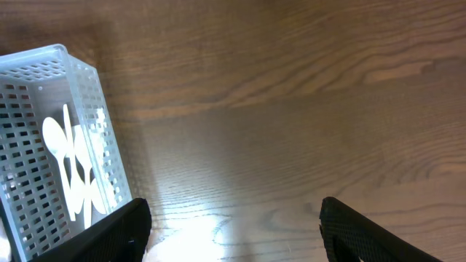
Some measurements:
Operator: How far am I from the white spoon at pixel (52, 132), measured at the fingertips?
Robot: approximately 373mm
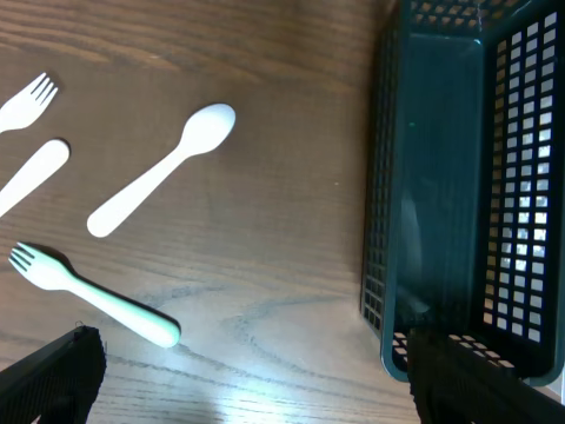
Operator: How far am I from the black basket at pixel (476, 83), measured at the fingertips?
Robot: approximately 356mm
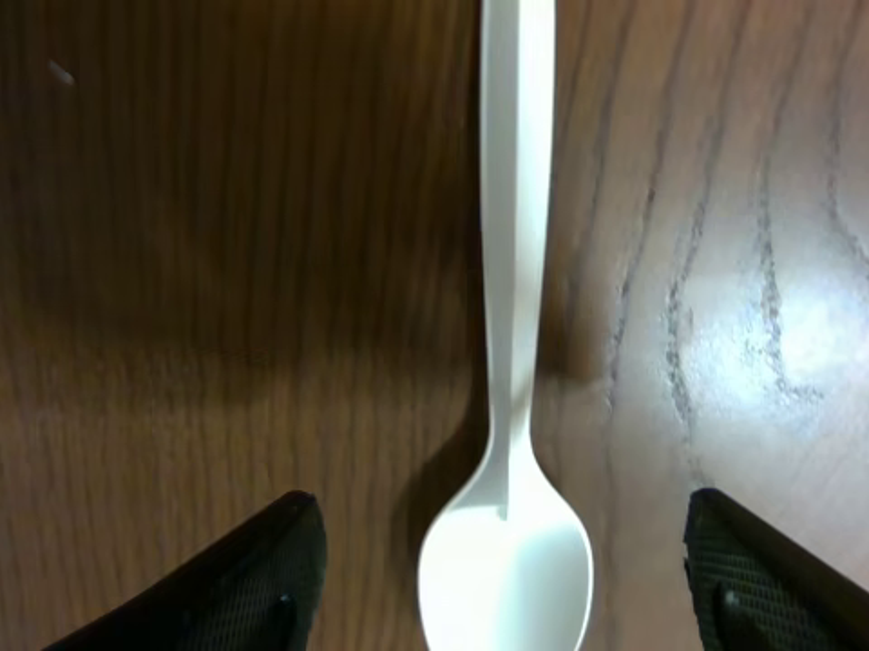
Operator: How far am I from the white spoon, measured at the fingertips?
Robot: approximately 35mm
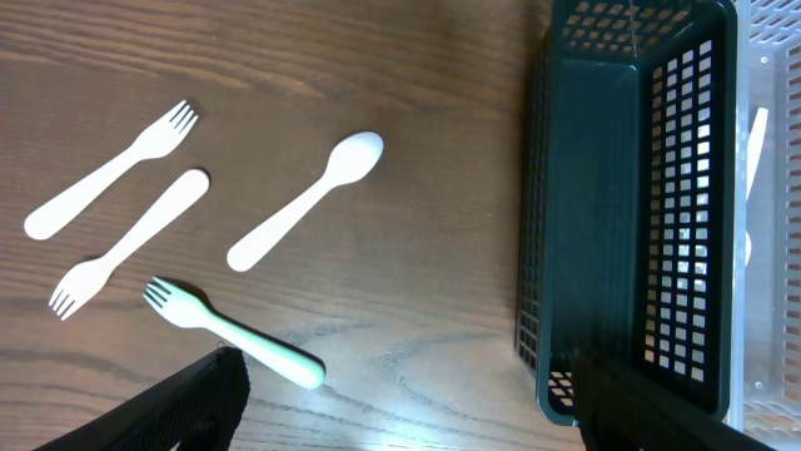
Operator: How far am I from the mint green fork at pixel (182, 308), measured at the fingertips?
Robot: approximately 284mm
